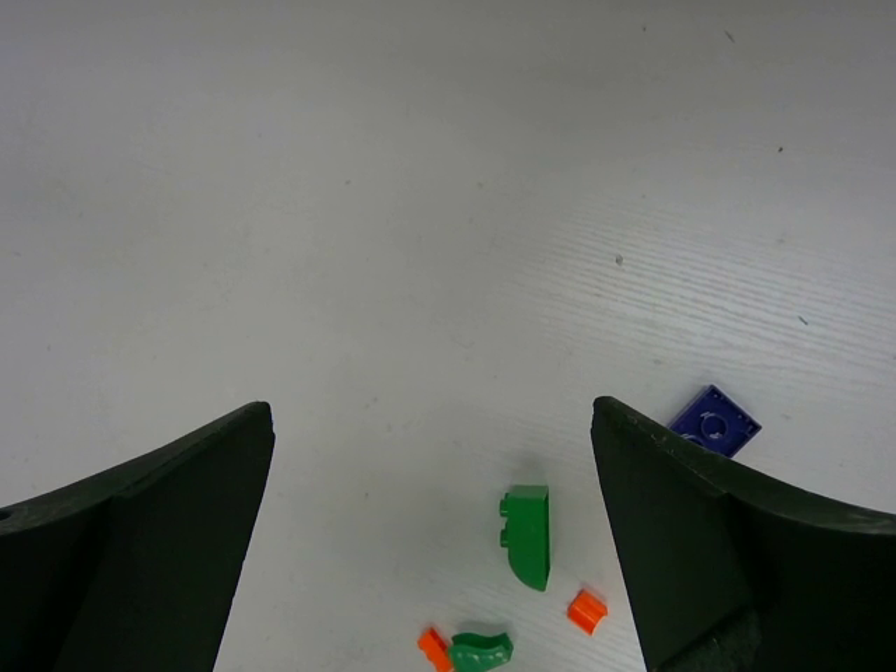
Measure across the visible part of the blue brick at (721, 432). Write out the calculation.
Physical span ~ 3.2 cm
Opposite edges: (691, 405), (740, 449)
Span in pixels = sqrt((740 - 691)**2 + (449 - 405)**2) = 66 px
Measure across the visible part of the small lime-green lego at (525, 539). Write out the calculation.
Physical span ~ 2.5 cm
Opposite edges: (500, 539), (548, 539)
Span in pixels = 548 - 500 = 48 px
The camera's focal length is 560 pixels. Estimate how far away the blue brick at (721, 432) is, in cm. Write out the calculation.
Depth = focal length * physical span / span in pixels = 560 * 3.2 / 66 = 27.2 cm
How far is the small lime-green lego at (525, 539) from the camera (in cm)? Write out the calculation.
Depth = focal length * physical span / span in pixels = 560 * 2.5 / 48 = 29.2 cm
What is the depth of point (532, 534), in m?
0.284
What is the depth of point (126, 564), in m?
0.082
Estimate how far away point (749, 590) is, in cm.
7.1
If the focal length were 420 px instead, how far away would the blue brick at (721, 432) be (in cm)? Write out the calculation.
Depth = focal length * physical span / span in pixels = 420 * 3.2 / 66 = 20.4 cm
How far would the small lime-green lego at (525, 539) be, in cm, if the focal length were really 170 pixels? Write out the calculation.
Depth = focal length * physical span / span in pixels = 170 * 2.5 / 48 = 8.9 cm
